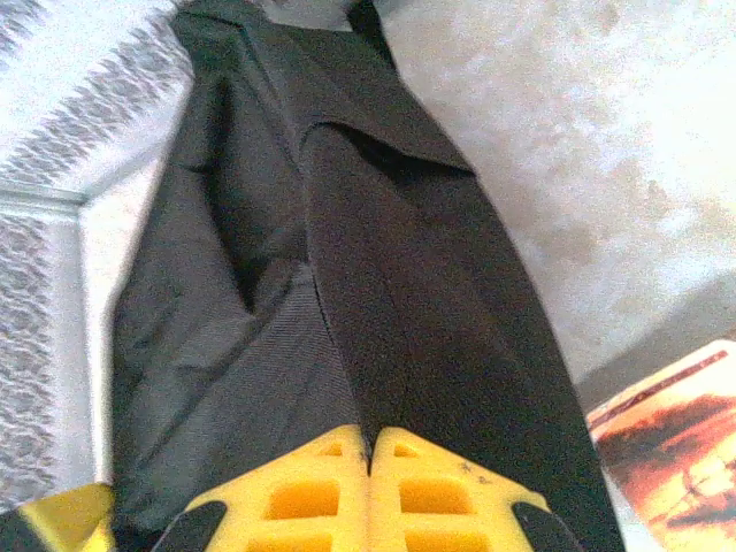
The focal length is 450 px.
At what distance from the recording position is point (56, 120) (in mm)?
513

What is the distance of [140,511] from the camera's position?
29.9cm

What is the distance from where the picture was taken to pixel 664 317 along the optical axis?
0.822ft

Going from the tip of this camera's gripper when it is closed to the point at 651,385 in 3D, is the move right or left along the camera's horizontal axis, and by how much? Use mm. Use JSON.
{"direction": "right", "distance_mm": 147}

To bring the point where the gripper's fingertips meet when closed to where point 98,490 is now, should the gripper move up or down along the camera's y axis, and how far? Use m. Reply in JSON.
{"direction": "down", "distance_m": 0.081}

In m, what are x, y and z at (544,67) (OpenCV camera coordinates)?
(0.115, -0.139, 0.292)

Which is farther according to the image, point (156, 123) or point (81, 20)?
point (156, 123)

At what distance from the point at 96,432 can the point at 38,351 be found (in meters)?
0.15

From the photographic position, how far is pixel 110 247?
2.092 feet

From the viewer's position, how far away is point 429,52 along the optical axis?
342 millimetres

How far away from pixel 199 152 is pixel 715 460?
34.4cm

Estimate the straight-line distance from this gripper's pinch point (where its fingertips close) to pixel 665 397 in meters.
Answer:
0.21

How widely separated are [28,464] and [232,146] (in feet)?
2.03

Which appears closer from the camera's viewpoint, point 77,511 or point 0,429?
point 77,511

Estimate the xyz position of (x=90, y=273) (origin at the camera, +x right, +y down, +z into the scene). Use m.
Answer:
(-0.418, -0.012, 0.675)

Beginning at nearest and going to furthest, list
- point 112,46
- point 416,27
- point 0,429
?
1. point 416,27
2. point 112,46
3. point 0,429

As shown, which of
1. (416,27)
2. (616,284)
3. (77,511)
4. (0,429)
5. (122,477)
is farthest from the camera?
(0,429)

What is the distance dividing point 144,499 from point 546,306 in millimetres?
294

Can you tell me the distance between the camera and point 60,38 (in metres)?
0.39

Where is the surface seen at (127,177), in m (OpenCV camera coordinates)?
(-0.329, -0.141, 0.613)

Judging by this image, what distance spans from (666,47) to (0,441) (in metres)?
0.84

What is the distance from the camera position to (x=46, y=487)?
645mm

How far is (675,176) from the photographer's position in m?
0.25

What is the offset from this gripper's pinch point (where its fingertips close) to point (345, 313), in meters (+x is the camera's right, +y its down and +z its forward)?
(-0.006, -0.027, 0.022)

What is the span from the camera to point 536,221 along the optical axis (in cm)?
29.3

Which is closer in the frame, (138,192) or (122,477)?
(122,477)

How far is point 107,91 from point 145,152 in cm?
12.0
